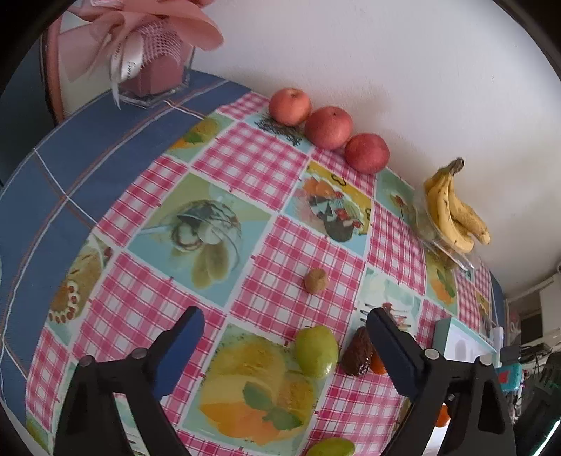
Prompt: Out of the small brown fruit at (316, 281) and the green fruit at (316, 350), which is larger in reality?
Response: green fruit

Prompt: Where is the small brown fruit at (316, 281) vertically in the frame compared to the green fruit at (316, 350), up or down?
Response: up

